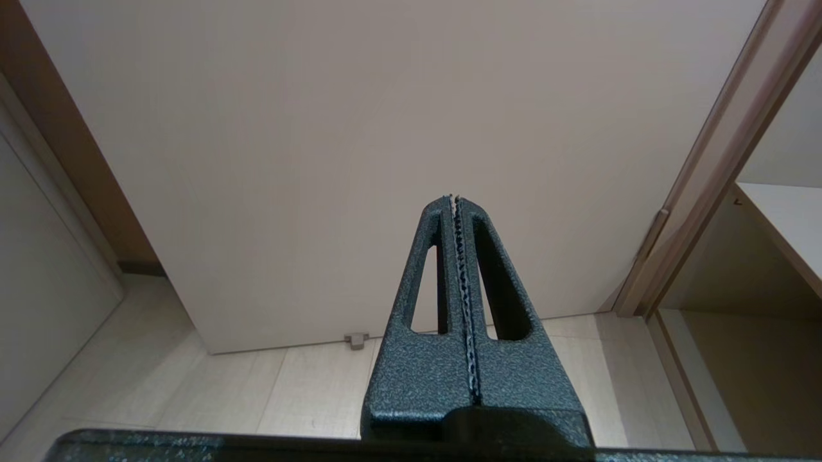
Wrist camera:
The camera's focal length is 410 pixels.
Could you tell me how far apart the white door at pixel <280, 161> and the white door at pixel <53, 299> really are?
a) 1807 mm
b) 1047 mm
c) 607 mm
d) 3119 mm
c
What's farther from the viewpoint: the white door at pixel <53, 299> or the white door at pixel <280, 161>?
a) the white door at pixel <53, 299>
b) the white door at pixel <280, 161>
a
